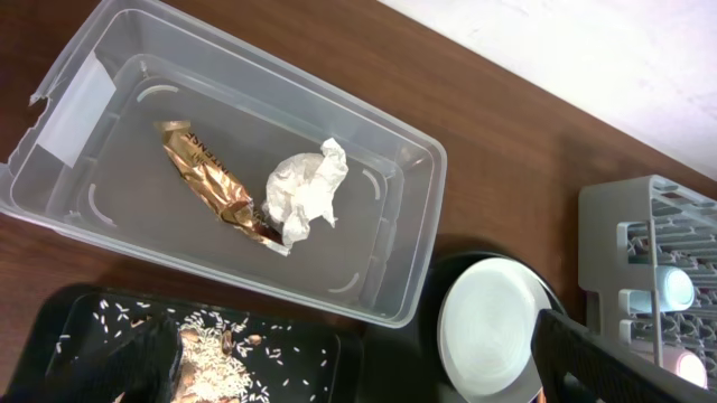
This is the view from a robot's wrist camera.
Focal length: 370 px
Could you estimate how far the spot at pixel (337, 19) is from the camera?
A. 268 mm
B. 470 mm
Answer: B
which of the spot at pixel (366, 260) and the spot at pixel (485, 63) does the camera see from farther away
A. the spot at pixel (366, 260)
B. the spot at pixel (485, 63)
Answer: B
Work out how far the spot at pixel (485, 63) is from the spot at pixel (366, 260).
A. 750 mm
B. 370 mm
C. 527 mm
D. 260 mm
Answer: B
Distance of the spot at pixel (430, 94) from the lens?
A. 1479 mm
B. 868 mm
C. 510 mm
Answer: C
